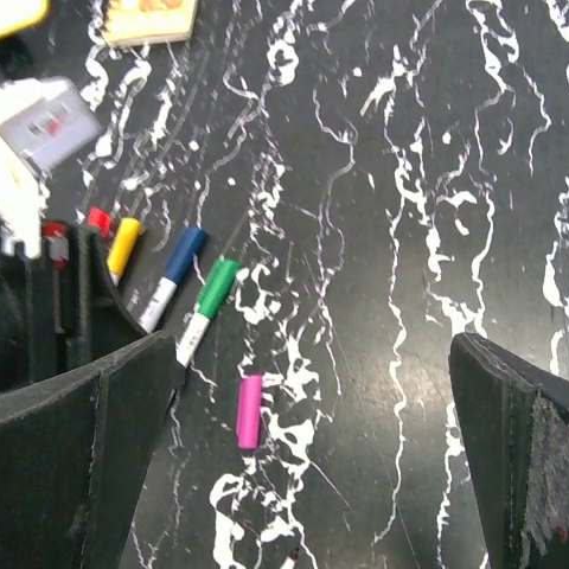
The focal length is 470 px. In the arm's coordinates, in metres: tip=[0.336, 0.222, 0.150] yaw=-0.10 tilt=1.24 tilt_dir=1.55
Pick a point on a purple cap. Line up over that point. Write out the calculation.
Purple cap: pixel (250, 390)
Spot straight below the gripper: (370, 394)
Error right in the picture ≈ -0.070 m
Error up in the picture ≈ 0.002 m
Picture right, in the arm's axes = (cos(yaw), sin(yaw)) = (cos(-0.10), sin(-0.10)) = (0.995, -0.100)
Picture up, in the arm's axes = (-sin(yaw), cos(yaw)) = (0.100, 0.995)
Move = error right · picture right + error up · picture up = -0.070 · (0.995, -0.100) + 0.002 · (0.100, 0.995) = (-0.069, 0.009) m
Goal = tip + move = (0.336, 0.222) + (-0.069, 0.009) = (0.267, 0.231) m
Length of the move = √((-0.069)² + 0.009²) = 0.070 m
Lined up before the move (within 0.02 m)? 0.070 ≥ 0.02, so no
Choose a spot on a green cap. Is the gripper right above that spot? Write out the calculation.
Green cap: pixel (219, 281)
Spot straight below the gripper: (370, 394)
Error right in the picture ≈ -0.094 m
Error up in the picture ≈ 0.073 m
Picture right, in the arm's axes = (cos(yaw), sin(yaw)) = (cos(-0.10), sin(-0.10)) = (0.995, -0.100)
Picture up, in the arm's axes = (-sin(yaw), cos(yaw)) = (0.100, 0.995)
Move = error right · picture right + error up · picture up = -0.094 · (0.995, -0.100) + 0.073 · (0.100, 0.995) = (-0.086, 0.082) m
Goal = tip + move = (0.336, 0.222) + (-0.086, 0.082) = (0.250, 0.304) m
Length of the move = √((-0.086)² + 0.082²) = 0.119 m
Lined up (within 0.02 m)? 0.119 ≥ 0.02, so no
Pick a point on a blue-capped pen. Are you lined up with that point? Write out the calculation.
Blue-capped pen: pixel (192, 236)
Spot straight below the gripper: (370, 394)
Error right in the picture ≈ -0.117 m
Error up in the picture ≈ 0.108 m
Picture right, in the arm's axes = (cos(yaw), sin(yaw)) = (cos(-0.10), sin(-0.10)) = (0.995, -0.100)
Picture up, in the arm's axes = (-sin(yaw), cos(yaw)) = (0.100, 0.995)
Move = error right · picture right + error up · picture up = -0.117 · (0.995, -0.100) + 0.108 · (0.100, 0.995) = (-0.106, 0.119) m
Goal = tip + move = (0.336, 0.222) + (-0.106, 0.119) = (0.230, 0.341) m
Length of the move = √((-0.106)² + 0.119²) = 0.159 m
Lined up (within 0.02 m)? 0.159 ≥ 0.02, so no
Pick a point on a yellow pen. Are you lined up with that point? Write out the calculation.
Yellow pen: pixel (127, 234)
Spot straight below the gripper: (370, 394)
Error right in the picture ≈ -0.167 m
Error up in the picture ≈ 0.114 m
Picture right, in the arm's axes = (cos(yaw), sin(yaw)) = (cos(-0.10), sin(-0.10)) = (0.995, -0.100)
Picture up, in the arm's axes = (-sin(yaw), cos(yaw)) = (0.100, 0.995)
Move = error right · picture right + error up · picture up = -0.167 · (0.995, -0.100) + 0.114 · (0.100, 0.995) = (-0.155, 0.130) m
Goal = tip + move = (0.336, 0.222) + (-0.155, 0.130) = (0.181, 0.352) m
Length of the move = √((-0.155)² + 0.130²) = 0.202 m
Lined up (within 0.02 m)? 0.202 ≥ 0.02, so no
